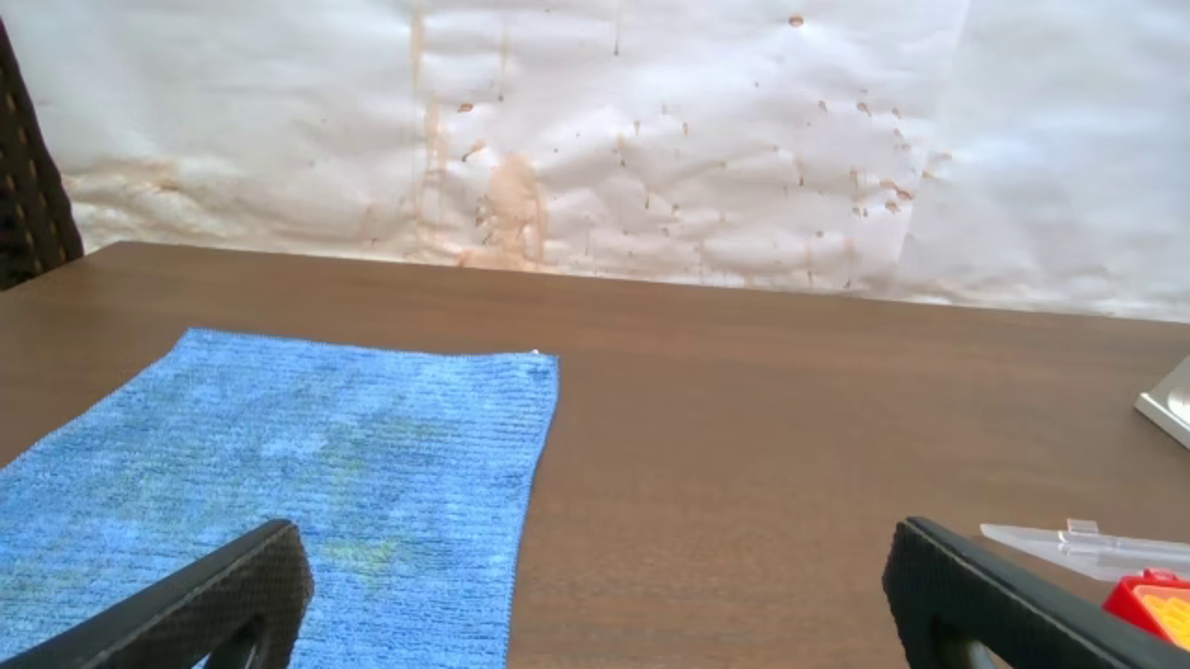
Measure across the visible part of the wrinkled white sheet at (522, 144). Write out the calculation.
True span ≈ 85.8 cm
Endpoints: (51, 144), (923, 144)
Span in the image = 923 − 51 = 872 px
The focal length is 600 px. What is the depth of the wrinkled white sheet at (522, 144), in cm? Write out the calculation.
Depth = focal length × true span / span in the image = 600 × 85.8 / 872 = 59.0 cm
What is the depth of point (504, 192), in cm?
60.1
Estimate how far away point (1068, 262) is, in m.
0.60
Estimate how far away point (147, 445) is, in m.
0.36
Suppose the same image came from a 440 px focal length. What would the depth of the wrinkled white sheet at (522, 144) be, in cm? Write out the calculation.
Depth = focal length × true span / span in the image = 440 × 85.8 / 872 = 43.3 cm
